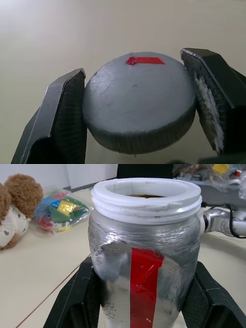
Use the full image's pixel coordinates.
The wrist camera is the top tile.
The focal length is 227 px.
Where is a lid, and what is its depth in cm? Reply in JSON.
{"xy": [138, 101], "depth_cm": 8.2}
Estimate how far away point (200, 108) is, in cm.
8.0
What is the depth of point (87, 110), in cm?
8.4
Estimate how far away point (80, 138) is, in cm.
8.0
